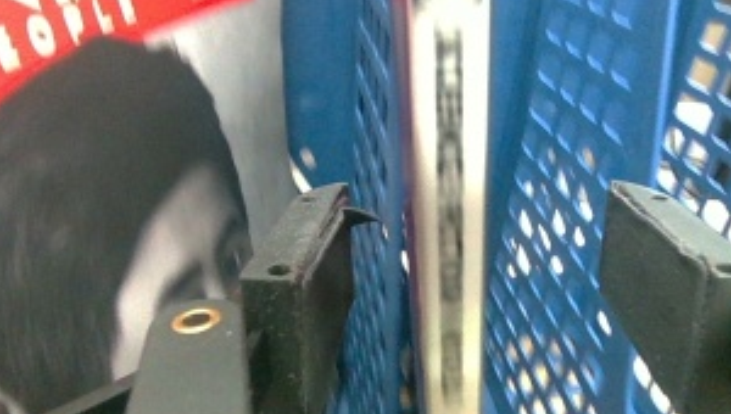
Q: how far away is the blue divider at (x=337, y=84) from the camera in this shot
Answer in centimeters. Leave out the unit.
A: 24.0
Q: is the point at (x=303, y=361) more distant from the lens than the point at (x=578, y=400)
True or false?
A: False.
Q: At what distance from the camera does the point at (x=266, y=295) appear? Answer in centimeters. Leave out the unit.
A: 7.4
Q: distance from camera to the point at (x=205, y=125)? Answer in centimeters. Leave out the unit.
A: 17.4
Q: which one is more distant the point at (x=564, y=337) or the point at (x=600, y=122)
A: point at (x=564, y=337)
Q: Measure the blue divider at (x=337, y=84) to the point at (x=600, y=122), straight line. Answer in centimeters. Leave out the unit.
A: 11.6
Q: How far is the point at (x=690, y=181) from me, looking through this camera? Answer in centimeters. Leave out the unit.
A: 24.4
